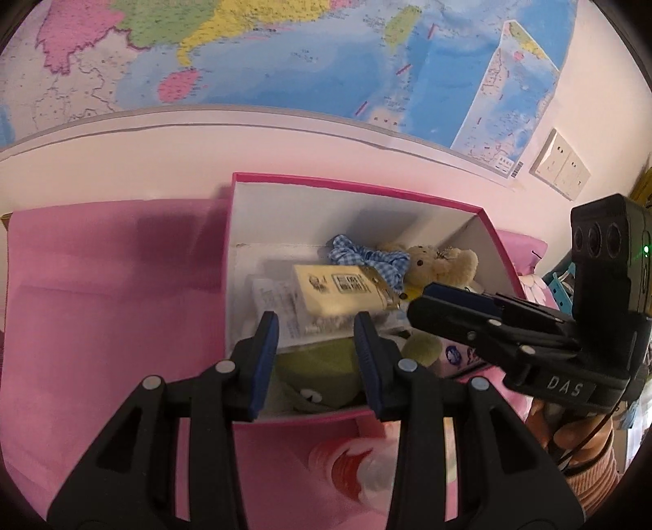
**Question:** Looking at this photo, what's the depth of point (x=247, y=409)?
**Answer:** Roughly 6.5 cm from the viewpoint.

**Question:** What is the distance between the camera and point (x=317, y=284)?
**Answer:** Estimated at 17.8 cm.

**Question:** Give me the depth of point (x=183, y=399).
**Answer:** The camera is 6.2 cm from point (x=183, y=399).

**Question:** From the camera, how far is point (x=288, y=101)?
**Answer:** Roughly 17.9 cm.

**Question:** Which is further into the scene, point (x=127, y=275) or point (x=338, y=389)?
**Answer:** I think point (x=127, y=275).

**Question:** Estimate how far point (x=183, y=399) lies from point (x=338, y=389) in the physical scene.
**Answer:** Straight line: 12.0 cm.

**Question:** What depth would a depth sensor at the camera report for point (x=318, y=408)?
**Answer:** That's 15.6 cm.

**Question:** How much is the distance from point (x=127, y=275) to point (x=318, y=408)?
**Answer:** Best guess: 23.5 cm.

